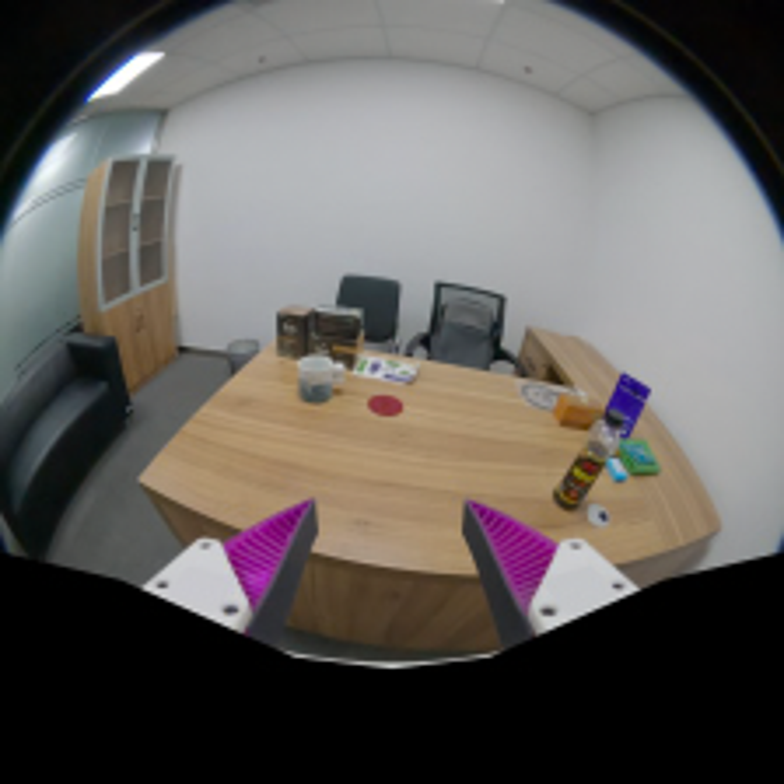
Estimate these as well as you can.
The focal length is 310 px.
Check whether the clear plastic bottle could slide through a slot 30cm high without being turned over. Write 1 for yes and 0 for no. 1
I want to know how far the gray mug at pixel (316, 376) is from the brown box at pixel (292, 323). 27.1cm or so.
